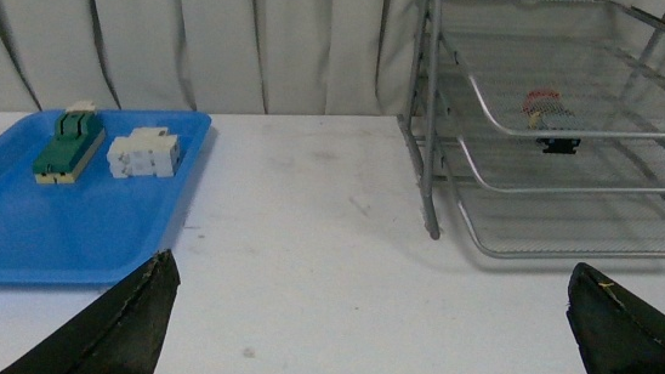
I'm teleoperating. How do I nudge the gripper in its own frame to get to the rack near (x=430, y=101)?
right 107 mm, down 136 mm and forward 394 mm

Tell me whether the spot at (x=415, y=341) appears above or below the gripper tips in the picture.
below

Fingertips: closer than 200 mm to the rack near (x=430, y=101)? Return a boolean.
false

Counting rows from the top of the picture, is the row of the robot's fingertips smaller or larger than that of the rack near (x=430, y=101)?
larger

